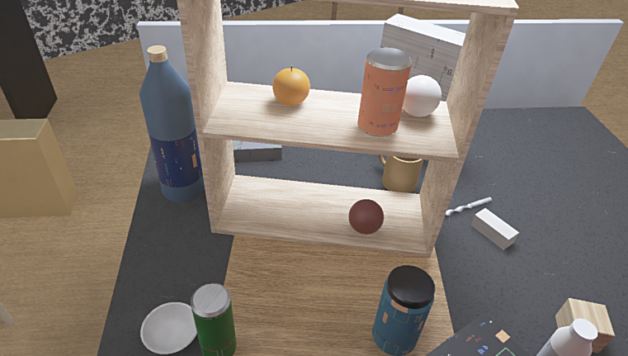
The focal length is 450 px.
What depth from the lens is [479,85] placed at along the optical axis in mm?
618

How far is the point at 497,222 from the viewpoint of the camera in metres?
0.870

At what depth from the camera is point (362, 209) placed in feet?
2.688

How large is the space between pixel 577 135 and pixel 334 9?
1.792 meters

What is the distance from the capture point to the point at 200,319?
0.582 m

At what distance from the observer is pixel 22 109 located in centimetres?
234.6

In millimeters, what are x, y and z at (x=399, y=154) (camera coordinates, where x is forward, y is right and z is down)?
(689, 131, -35)

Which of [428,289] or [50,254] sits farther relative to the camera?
[50,254]

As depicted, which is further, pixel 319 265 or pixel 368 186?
pixel 368 186

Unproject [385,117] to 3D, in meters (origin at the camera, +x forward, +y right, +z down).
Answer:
(0.684, 0.109, -0.091)

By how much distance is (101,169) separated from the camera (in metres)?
2.301

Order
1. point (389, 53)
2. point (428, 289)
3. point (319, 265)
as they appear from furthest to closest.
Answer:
point (319, 265), point (389, 53), point (428, 289)

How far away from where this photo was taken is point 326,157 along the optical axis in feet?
3.424

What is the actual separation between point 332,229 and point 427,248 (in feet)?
0.590

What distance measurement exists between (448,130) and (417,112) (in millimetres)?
58

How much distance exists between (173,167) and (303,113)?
28.2cm

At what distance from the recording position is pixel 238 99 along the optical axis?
2.540 ft

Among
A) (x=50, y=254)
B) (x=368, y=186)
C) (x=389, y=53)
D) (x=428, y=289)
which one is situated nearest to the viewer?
(x=428, y=289)

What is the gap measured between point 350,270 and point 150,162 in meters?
0.515

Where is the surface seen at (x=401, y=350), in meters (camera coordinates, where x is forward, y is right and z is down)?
(0.671, 0.130, 0.257)

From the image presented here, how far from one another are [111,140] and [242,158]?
178.6cm

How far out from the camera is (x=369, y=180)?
99.0 cm
